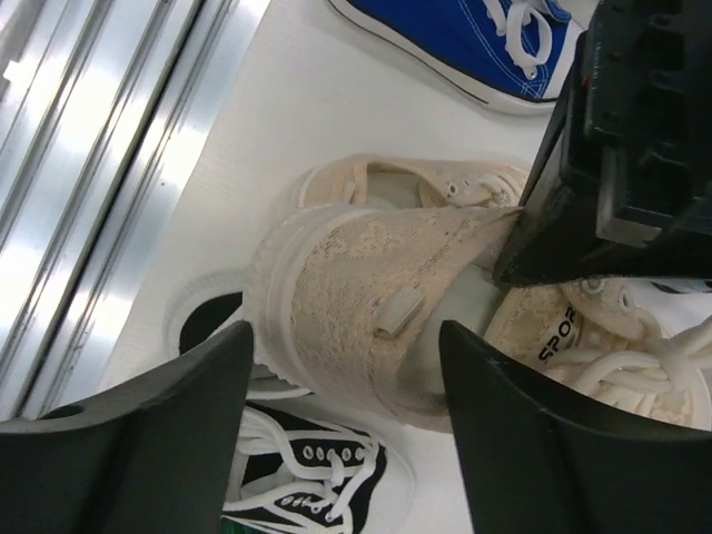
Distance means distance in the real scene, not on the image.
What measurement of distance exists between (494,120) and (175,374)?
372mm

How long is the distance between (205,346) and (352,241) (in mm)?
59

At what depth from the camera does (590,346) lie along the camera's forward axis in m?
0.16

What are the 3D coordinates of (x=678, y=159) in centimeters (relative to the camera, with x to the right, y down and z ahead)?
(5.8, -2.0, 7.8)

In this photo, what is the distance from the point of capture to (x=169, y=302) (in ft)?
1.02

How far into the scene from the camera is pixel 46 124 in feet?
0.88

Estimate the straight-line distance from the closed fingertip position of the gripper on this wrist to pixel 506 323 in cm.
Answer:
7.2

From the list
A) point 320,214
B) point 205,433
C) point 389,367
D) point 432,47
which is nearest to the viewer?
point 205,433

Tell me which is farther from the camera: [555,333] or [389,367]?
[555,333]

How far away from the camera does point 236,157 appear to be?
312mm

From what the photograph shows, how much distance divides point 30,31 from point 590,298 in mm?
332

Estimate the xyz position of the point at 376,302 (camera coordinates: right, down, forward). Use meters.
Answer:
(0.006, 0.009, 0.128)

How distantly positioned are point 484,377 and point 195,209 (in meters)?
0.26

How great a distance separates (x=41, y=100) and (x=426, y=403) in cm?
28.8

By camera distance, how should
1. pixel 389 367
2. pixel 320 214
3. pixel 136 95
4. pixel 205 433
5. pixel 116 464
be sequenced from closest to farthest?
1. pixel 116 464
2. pixel 205 433
3. pixel 389 367
4. pixel 320 214
5. pixel 136 95

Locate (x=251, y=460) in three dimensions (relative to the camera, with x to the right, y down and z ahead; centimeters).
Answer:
(-7.2, 13.1, 30.0)

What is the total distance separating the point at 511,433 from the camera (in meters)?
0.08

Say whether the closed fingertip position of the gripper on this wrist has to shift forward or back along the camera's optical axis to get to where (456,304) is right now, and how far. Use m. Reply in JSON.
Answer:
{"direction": "forward", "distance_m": 0.027}

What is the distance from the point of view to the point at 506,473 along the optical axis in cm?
8.4

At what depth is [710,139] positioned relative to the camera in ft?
0.26

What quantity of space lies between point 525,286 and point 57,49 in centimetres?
29.9

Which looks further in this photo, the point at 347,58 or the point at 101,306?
the point at 347,58

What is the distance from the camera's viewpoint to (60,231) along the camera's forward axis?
279 millimetres

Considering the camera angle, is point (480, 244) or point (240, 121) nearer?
point (480, 244)

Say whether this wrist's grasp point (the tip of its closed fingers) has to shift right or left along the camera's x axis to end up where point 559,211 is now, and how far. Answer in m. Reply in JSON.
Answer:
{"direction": "right", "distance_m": 0.056}

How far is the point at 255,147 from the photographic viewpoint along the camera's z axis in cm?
31.6

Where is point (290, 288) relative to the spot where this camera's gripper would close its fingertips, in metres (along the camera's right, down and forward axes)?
(-0.019, -0.014, 0.001)
